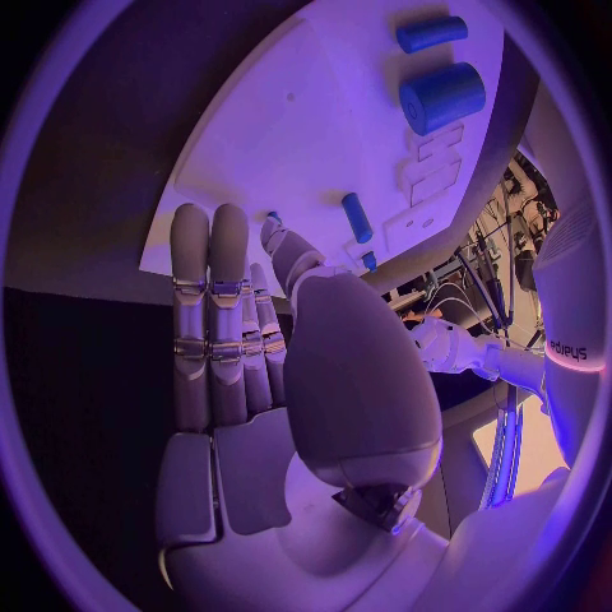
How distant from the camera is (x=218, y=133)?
7.4 centimetres

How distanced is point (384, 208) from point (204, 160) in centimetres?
20.1

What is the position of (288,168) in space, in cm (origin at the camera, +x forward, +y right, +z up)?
(11.5, -1.0, 8.3)

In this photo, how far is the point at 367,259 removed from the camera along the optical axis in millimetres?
282

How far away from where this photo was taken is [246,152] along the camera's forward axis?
0.299 ft

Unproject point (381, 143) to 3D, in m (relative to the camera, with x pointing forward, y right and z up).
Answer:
(0.111, 0.068, 0.110)

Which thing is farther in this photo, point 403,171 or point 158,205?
point 403,171

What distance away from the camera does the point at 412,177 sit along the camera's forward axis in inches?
5.26

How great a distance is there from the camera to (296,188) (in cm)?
13.4

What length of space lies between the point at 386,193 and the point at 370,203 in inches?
0.88

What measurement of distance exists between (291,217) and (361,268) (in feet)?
0.75

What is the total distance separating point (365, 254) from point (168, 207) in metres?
0.28

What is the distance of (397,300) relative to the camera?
5.191 ft

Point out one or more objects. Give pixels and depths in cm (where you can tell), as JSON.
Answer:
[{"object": "board", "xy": [295, 142], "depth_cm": 9.7}, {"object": "blue block", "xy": [441, 97]}, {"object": "peg", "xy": [357, 217], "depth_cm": 13.9}]

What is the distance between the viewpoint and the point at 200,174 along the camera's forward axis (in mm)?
89

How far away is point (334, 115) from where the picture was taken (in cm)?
8.7

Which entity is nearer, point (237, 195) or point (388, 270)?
point (237, 195)

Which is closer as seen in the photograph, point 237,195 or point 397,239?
point 237,195
